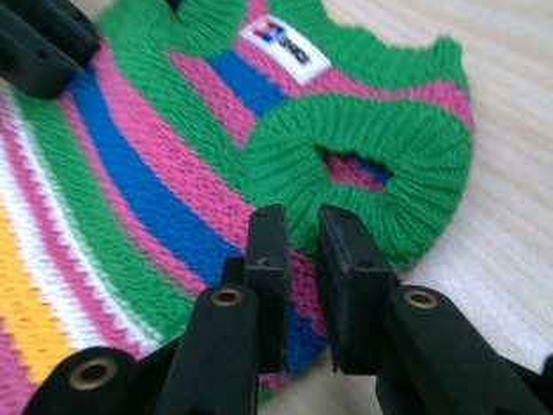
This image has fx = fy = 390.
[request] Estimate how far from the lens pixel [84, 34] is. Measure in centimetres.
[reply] 14.7 cm
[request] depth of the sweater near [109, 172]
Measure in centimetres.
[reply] 13.0 cm
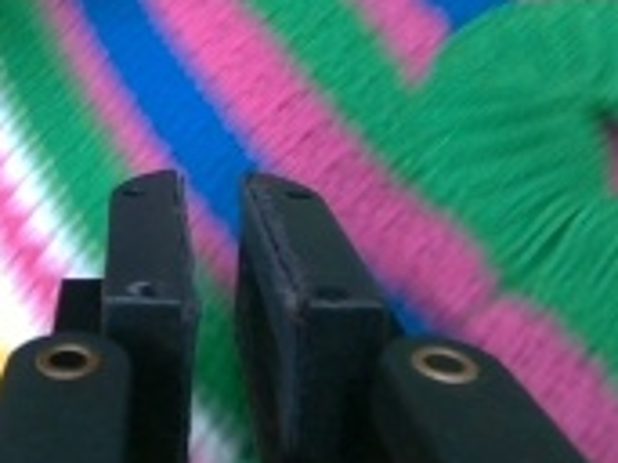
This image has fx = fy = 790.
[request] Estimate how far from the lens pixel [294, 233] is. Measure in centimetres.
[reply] 8.4 cm
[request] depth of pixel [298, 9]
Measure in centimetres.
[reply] 13.7 cm
